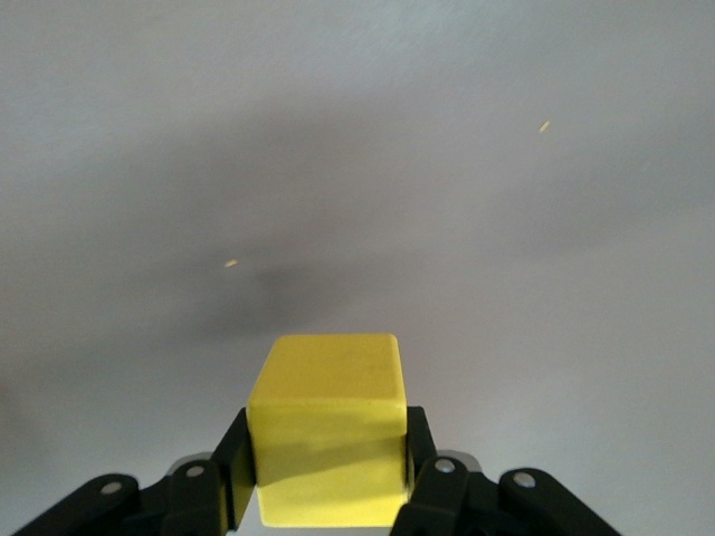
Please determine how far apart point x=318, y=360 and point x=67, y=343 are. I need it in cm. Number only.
32.0

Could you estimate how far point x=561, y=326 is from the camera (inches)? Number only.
14.5

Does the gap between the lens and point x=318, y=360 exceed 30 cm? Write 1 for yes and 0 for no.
0

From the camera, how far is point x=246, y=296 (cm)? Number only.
35.3

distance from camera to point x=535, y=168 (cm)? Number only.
31.0

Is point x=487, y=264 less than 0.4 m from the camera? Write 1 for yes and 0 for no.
1

